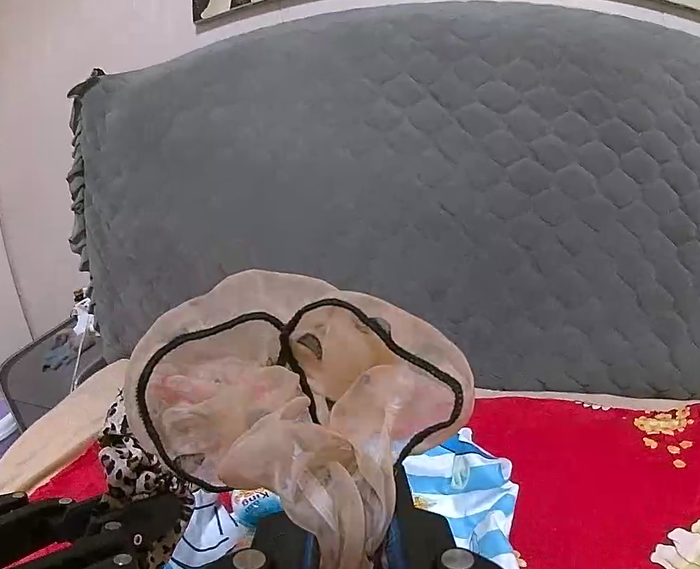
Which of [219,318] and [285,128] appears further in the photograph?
[285,128]

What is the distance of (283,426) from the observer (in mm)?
96

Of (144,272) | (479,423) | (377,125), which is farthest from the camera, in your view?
(144,272)

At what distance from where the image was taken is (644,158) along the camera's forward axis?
453 mm

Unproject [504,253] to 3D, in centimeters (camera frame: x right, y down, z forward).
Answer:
(20.9, -4.8, 55.2)

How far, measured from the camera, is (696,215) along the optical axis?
0.440 metres

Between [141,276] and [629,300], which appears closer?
[629,300]

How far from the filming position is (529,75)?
0.479 m

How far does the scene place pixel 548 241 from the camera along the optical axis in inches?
20.81

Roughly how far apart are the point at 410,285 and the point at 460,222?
0.117 metres

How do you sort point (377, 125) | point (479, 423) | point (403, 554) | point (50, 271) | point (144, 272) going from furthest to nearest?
1. point (50, 271)
2. point (144, 272)
3. point (377, 125)
4. point (479, 423)
5. point (403, 554)

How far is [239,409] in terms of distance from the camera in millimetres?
101

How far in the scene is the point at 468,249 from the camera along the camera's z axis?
56.5cm

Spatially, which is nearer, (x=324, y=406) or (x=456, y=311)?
(x=324, y=406)

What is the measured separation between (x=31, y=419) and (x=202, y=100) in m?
0.677

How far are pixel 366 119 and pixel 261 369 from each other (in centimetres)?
51.7

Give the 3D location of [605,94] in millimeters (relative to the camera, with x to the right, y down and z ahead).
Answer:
(333, -275, 451)

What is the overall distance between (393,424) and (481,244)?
493mm

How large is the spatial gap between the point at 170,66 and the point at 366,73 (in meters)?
0.373

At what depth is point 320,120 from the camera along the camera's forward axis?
573 mm

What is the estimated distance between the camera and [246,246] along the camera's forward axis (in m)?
0.655

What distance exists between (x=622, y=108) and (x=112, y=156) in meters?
0.844

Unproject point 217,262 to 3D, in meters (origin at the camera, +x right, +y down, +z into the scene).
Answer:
(-0.220, -0.042, 0.680)
